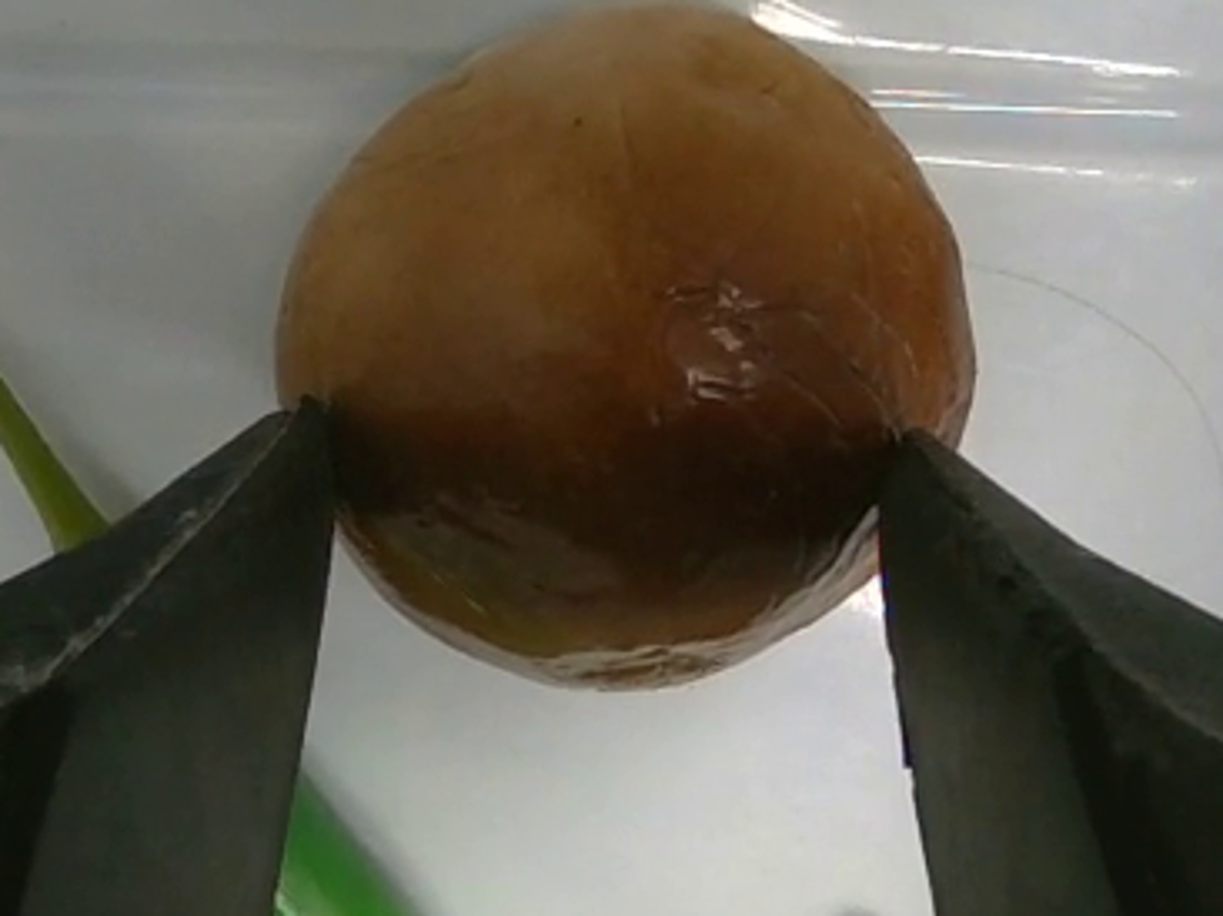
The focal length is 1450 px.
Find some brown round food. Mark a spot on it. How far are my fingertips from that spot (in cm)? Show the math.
Where the fingertips would meet: pixel (603, 464), depth ≈ 14.9 cm
Brown round food: pixel (623, 332), depth ≈ 13.3 cm
Ahead = object depth - fingertip depth = 13.3 - 14.9 = -1.6 cm
Right of the fingertips ≈ 0.2 cm
Down from the fingertips ≈ -1.4 cm
Distance = √(ahead² + right² + down²) = √((-1.6)² + 0.2² + (-1.4)²) = 2.1 cm
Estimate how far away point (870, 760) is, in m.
0.190
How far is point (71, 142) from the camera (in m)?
0.154
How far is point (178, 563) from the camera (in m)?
0.103
